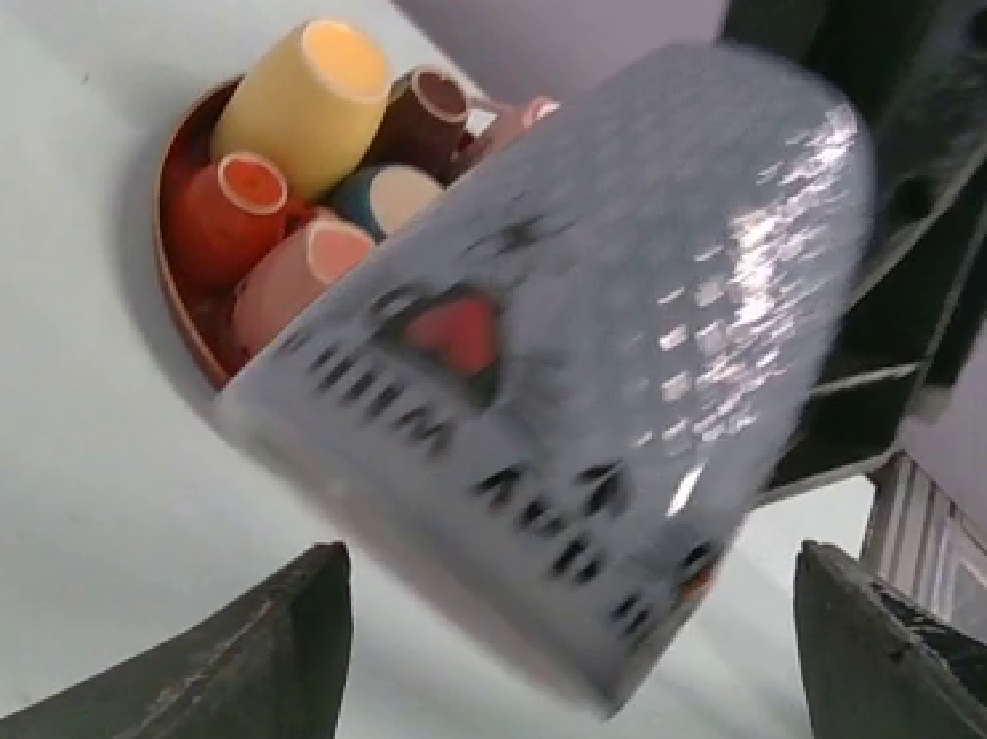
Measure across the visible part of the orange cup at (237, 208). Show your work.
True size ≈ 7.9 cm
Endpoints: (174, 271), (276, 170)
Size in the image = √((276 - 174)² + (271 - 170)²) = 144 px
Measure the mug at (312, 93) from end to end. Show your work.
True size ≈ 8.7 cm
Endpoints: (277, 166), (347, 25)
Size in the image = √((347 - 277)² + (166 - 25)²) = 157 px
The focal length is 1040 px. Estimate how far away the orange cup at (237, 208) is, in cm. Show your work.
Distance = focal length × true size / size in the image = 1040 × 7.9 / 144 = 57.1 cm
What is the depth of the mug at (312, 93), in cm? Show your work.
Distance = focal length × true size / size in the image = 1040 × 8.7 / 157 = 57.6 cm
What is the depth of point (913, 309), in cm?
21.8
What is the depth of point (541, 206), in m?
0.137
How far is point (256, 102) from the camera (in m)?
0.574
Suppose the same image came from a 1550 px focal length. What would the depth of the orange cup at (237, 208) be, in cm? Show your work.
Distance = focal length × true size / size in the image = 1550 × 7.9 / 144 = 85.0 cm
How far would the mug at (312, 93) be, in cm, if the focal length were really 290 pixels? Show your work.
Distance = focal length × true size / size in the image = 290 × 8.7 / 157 = 16.1 cm
